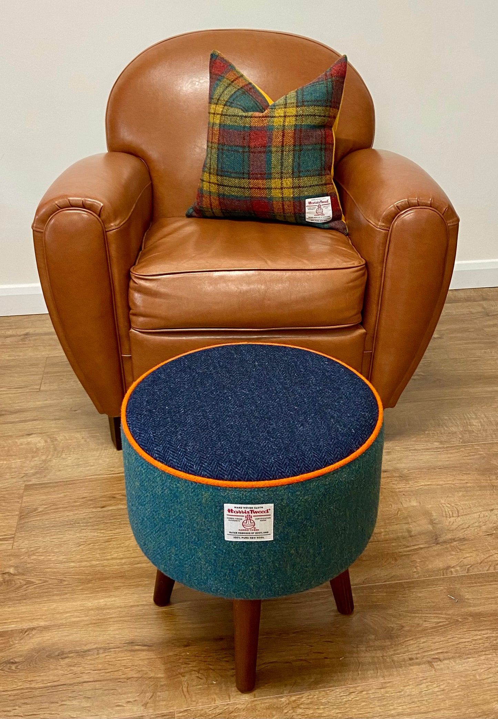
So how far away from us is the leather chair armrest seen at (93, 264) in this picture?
approx. 2.026 meters

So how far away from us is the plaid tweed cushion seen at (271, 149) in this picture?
approx. 2.250 meters

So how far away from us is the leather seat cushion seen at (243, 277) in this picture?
approx. 2.056 meters

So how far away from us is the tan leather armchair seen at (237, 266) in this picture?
approx. 2.070 meters

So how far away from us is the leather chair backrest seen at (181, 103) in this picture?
approx. 2.445 meters

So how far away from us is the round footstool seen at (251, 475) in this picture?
approx. 1.541 meters

